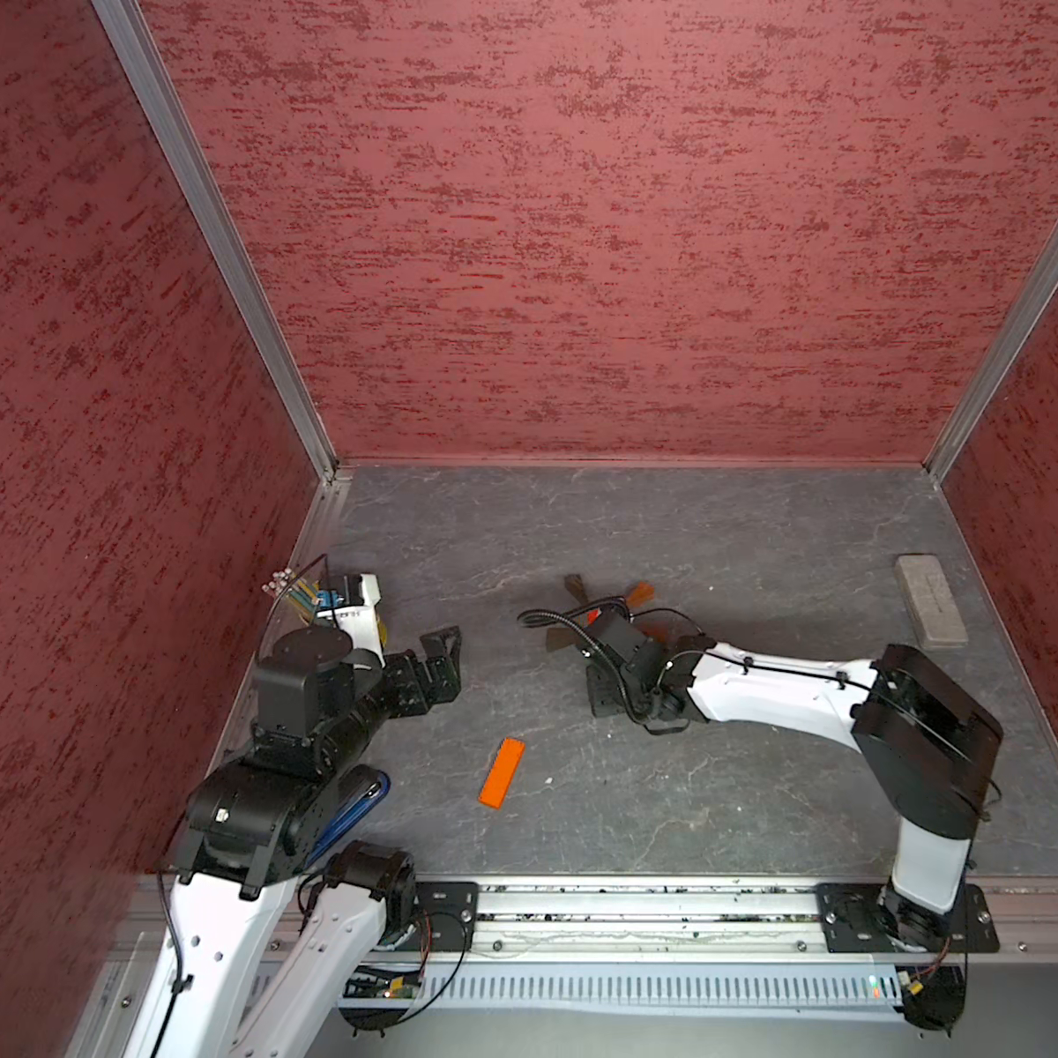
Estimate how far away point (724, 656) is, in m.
0.624
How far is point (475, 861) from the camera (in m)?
0.798
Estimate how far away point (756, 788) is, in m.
0.857
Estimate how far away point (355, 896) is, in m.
0.634
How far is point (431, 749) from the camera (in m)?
0.885
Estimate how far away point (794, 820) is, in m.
0.834
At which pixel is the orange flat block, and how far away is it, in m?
(508, 757), 0.872 m
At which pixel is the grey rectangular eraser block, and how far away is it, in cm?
(921, 576), 103.7 cm
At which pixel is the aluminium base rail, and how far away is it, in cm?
(510, 913), 76.9 cm
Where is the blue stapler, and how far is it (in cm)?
(339, 830), 80.7 cm
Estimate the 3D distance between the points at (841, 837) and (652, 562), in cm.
48.5
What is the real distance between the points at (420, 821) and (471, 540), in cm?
46.3
